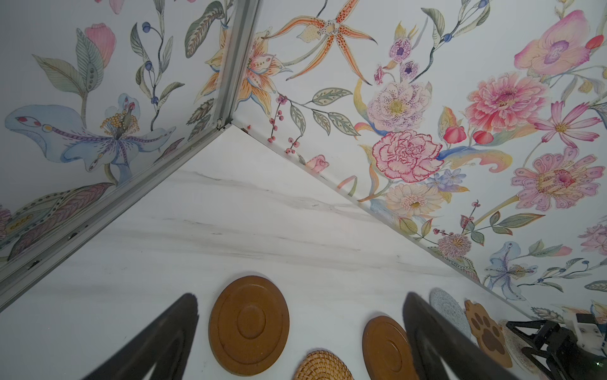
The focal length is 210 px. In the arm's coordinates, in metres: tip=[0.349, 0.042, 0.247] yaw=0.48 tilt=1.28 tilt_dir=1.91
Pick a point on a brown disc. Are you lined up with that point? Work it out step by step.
Brown disc: at (249, 313)
Spot straight below the gripper: (208, 374)
Error right in the picture ≈ 0.036 m
Error up in the picture ≈ 0.061 m
Picture right, in the arm's axes = (cos(yaw), sin(yaw)) = (cos(0.48), sin(0.48)) = (0.887, 0.462)
Picture up, in the arm's axes = (-sin(yaw), cos(yaw)) = (-0.462, 0.887)
Move = error right × picture right + error up × picture up = 0.036 × (0.887, 0.462) + 0.061 × (-0.462, 0.887) = (0.004, 0.071) m
New position = tip + move = (0.349, 0.042) + (0.004, 0.071) = (0.353, 0.113) m
Length of the move = √(0.004² + 0.071²) = 0.071 m
Lined up (within 0.02 m)? 0.071 ≥ 0.02, so no
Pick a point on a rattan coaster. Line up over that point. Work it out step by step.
Rattan coaster: at (321, 366)
Spot straight below the gripper: (208, 374)
Error right in the picture ≈ 0.149 m
Error up in the picture ≈ 0.013 m
Picture right, in the arm's axes = (cos(yaw), sin(yaw)) = (cos(0.48), sin(0.48)) = (0.887, 0.462)
Picture up, in the arm's axes = (-sin(yaw), cos(yaw)) = (-0.462, 0.887)
Move = error right × picture right + error up × picture up = 0.149 × (0.887, 0.462) + 0.013 × (-0.462, 0.887) = (0.126, 0.080) m
New position = tip + move = (0.349, 0.042) + (0.126, 0.080) = (0.475, 0.122) m
Length of the move = √(0.126² + 0.080²) = 0.149 m
Lined up before the move (within 0.02 m)? 0.149 ≥ 0.02, so no
